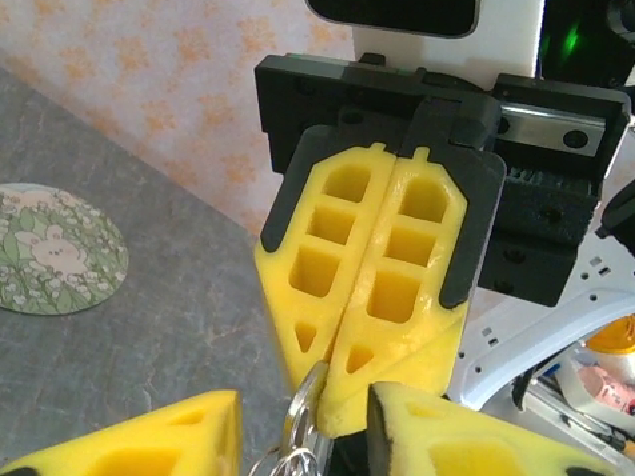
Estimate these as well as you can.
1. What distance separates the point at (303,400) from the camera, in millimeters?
102
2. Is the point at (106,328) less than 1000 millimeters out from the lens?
Yes
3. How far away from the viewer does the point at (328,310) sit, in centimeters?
11.7
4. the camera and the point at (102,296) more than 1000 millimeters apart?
No
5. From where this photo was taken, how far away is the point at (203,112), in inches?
29.7
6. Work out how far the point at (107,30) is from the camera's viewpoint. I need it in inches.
28.4
